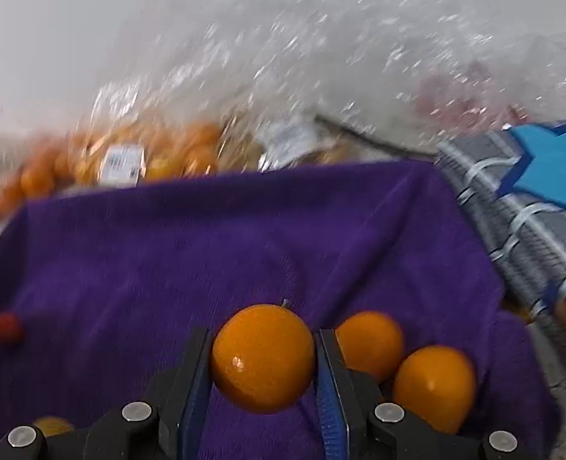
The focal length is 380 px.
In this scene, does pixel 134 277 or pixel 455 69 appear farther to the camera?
pixel 455 69

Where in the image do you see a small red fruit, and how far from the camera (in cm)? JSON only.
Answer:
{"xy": [9, 328], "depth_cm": 18.9}

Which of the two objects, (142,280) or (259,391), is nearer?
(259,391)

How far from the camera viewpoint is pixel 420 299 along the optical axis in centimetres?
18.6

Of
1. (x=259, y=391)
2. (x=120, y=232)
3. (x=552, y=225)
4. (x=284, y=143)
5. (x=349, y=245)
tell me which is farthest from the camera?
(x=284, y=143)

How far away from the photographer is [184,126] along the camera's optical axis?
332mm

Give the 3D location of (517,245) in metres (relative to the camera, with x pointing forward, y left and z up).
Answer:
(0.172, -0.122, -0.007)

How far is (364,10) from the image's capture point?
0.309 metres

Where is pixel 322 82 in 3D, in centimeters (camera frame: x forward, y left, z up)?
(31.4, -3.5, 12.7)

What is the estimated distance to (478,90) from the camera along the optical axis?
0.294 meters

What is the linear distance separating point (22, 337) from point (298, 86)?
289 millimetres

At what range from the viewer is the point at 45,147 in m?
0.372

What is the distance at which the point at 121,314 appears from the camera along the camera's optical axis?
0.691 ft

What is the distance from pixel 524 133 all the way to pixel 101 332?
0.305 metres

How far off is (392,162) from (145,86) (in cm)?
25.7

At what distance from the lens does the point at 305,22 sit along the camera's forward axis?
0.316 meters

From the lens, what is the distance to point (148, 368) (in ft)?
0.589

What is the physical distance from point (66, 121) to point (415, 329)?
44.6cm
